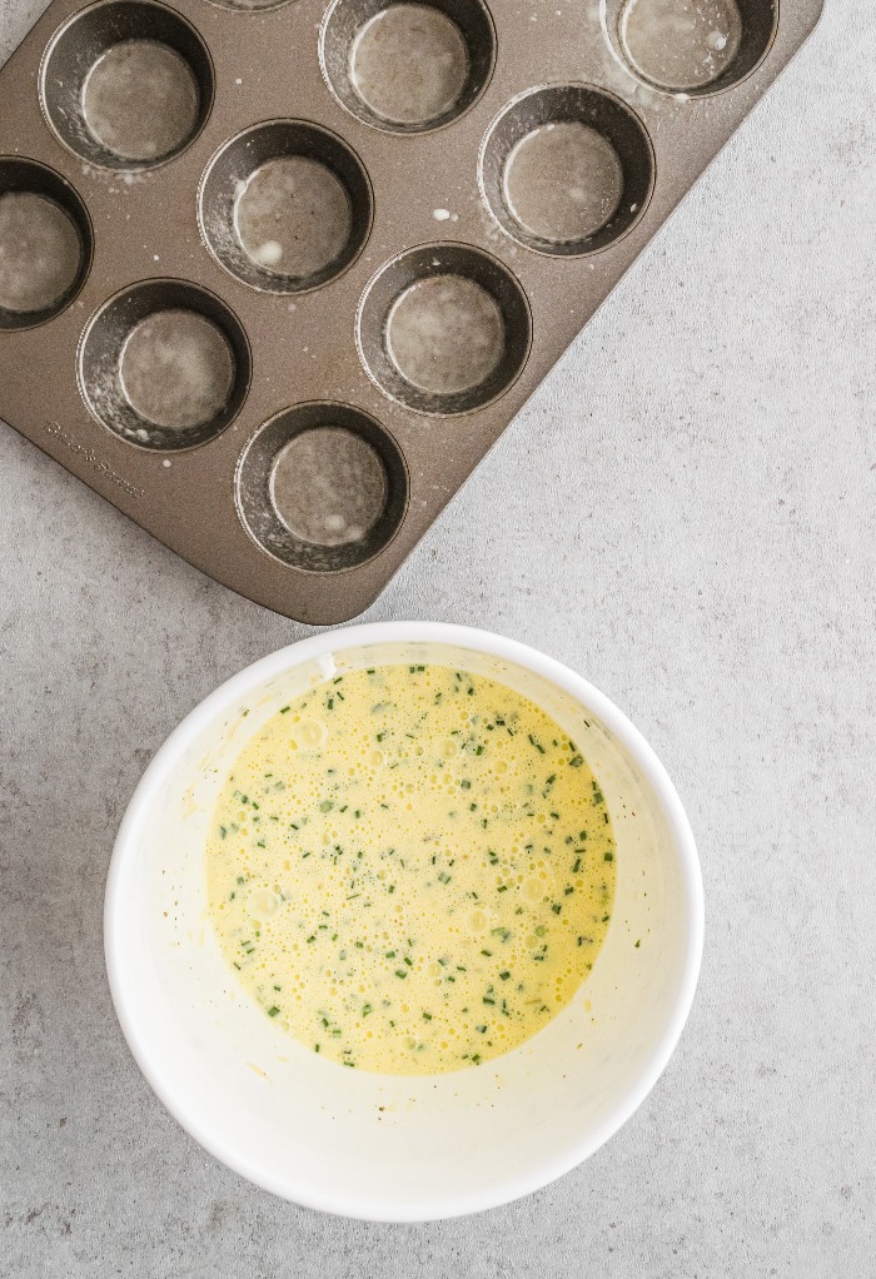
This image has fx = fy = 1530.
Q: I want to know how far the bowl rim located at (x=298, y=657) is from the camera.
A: 21.8 in
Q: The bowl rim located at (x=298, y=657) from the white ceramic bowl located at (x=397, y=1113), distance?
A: 7.7 in
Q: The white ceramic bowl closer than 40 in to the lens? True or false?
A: True
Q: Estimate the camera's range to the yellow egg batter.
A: 24.5 in
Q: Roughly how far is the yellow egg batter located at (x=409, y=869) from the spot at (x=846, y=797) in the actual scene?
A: 7.5 in
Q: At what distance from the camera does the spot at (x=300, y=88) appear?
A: 22.9 in
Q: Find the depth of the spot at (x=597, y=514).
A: 25.4 in
